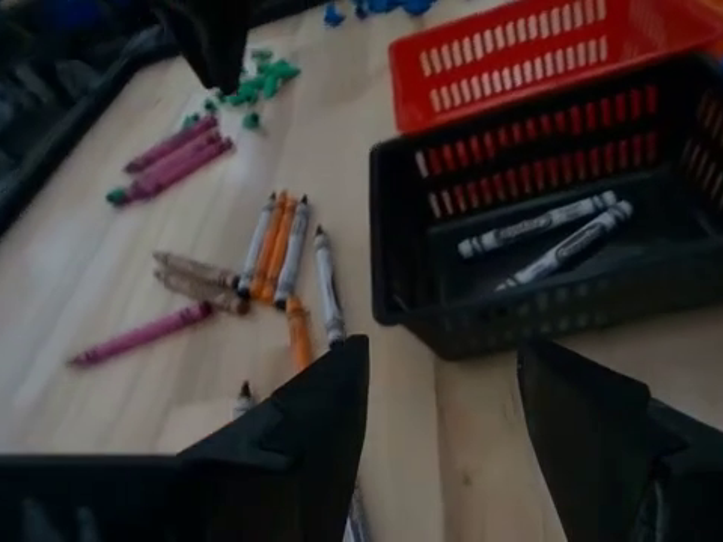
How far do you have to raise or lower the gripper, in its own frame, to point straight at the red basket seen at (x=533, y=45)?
88 millimeters up
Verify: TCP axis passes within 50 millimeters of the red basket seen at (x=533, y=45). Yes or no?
no
